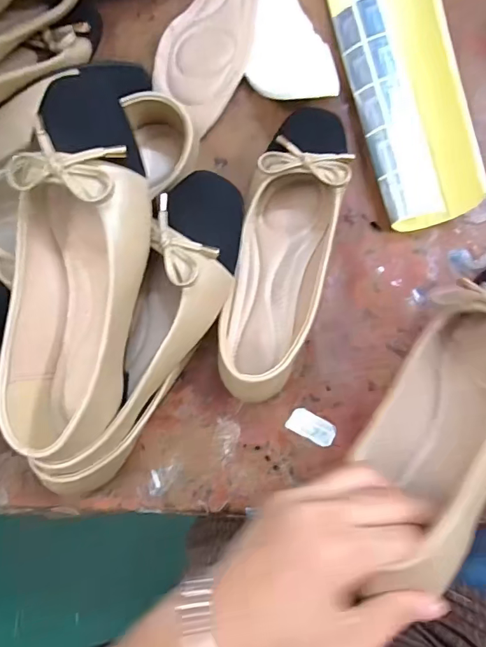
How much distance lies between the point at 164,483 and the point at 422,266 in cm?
28.7

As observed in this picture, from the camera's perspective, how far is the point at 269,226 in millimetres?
387

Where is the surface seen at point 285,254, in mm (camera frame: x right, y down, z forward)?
(37, -58, 380)

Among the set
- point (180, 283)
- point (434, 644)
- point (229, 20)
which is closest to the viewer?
point (180, 283)

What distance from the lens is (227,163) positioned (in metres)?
0.417

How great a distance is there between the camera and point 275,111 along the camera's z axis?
0.420 m

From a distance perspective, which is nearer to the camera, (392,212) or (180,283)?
(180,283)

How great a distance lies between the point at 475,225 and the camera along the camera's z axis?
373mm

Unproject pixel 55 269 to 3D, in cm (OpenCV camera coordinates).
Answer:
(-13.3, -3.8, 32.5)

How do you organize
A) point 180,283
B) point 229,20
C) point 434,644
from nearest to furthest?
point 180,283
point 434,644
point 229,20

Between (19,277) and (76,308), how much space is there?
1.64 inches

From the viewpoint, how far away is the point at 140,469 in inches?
15.05

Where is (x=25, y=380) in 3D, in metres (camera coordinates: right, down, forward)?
(-0.150, 0.040, 0.314)

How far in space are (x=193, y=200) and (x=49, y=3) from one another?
8.38 inches

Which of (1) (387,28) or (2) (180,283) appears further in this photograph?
(1) (387,28)

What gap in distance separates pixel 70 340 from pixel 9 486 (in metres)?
0.165

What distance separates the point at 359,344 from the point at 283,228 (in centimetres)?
11.9

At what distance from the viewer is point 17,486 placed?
0.394 m

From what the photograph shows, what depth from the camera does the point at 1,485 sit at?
39.5cm

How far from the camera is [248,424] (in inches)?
14.66

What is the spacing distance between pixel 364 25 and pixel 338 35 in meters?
0.023

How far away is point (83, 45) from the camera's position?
1.283 feet

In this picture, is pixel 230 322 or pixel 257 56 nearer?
pixel 230 322
